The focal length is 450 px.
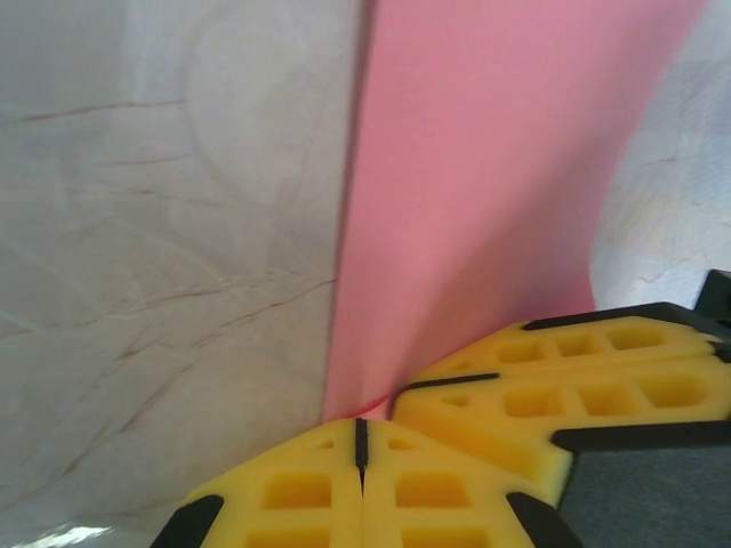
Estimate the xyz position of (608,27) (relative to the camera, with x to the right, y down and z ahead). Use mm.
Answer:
(58, -57, 102)

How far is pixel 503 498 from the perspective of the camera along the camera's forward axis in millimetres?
60

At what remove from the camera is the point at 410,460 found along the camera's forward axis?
0.235 feet

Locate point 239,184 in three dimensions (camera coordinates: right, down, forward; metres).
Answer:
(-0.017, -0.013, 0.063)

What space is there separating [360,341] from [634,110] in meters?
0.102

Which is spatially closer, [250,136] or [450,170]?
[250,136]

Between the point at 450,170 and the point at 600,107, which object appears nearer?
the point at 450,170

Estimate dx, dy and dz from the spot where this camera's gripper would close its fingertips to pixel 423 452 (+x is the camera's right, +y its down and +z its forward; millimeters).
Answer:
(10, -6, -19)

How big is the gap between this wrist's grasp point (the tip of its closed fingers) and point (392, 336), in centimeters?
2.3

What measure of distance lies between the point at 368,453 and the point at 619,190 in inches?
4.45

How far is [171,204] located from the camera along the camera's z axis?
0.192ft

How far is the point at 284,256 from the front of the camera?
7.2cm

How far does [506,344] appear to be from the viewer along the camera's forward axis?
109 millimetres

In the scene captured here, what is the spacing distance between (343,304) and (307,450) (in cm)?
2.6

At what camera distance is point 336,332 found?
3.33 inches

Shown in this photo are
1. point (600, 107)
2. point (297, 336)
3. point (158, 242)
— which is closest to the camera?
point (158, 242)

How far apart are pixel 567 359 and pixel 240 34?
8.6 centimetres

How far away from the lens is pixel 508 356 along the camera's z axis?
0.355 ft

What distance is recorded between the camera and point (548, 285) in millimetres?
128

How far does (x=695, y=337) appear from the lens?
92mm

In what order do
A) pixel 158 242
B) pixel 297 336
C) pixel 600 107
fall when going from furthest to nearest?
pixel 600 107 > pixel 297 336 > pixel 158 242

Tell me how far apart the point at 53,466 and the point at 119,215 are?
36mm

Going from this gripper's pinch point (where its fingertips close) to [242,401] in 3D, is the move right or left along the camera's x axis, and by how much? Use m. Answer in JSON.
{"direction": "left", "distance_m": 0.021}

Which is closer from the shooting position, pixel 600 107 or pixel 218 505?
pixel 218 505

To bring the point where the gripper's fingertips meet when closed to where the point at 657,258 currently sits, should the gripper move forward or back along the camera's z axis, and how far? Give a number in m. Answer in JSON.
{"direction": "forward", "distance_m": 0.083}

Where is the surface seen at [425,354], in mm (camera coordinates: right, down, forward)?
(15, 18, 104)

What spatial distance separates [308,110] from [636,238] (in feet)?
0.454
